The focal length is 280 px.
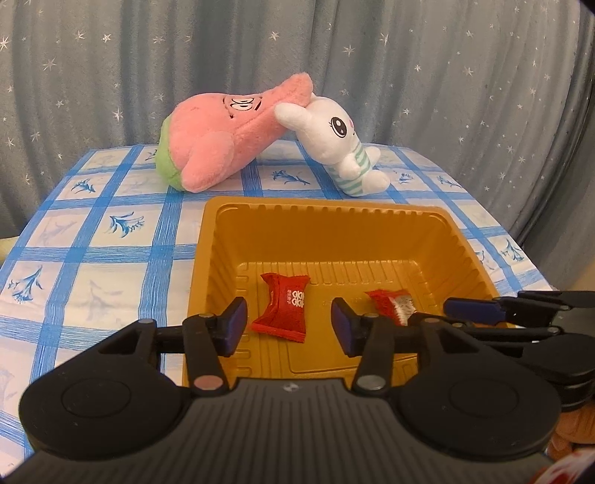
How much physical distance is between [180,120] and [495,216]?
3.951 feet

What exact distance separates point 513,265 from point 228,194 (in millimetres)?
470

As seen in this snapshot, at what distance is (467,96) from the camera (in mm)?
600

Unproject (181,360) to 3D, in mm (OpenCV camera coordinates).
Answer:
(-92, 105, 204)

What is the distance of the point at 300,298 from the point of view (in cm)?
23.8

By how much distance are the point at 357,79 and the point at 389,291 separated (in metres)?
0.494

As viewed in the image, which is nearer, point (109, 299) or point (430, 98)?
point (109, 299)

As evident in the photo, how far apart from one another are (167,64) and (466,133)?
0.818 m

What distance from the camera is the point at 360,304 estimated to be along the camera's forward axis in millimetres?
268

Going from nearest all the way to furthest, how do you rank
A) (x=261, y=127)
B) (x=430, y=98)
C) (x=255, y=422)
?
(x=255, y=422), (x=261, y=127), (x=430, y=98)

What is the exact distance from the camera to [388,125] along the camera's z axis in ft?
2.206

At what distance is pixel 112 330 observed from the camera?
0.687ft

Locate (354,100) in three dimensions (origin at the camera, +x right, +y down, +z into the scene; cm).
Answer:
(14.6, -30.7, 56.8)

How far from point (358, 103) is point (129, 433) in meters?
0.659

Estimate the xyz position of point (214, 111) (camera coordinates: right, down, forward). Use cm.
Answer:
(-10.1, -16.5, 33.5)

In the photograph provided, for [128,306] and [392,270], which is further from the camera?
[392,270]

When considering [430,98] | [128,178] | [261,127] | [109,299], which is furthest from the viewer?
[430,98]

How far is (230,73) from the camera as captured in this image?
1.831 feet

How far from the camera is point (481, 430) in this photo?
0.036 meters

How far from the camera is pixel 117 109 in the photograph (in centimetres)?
46.8

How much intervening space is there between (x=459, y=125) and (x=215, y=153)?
28.41 inches

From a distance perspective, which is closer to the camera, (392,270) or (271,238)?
(271,238)

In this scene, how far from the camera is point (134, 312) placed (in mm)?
229
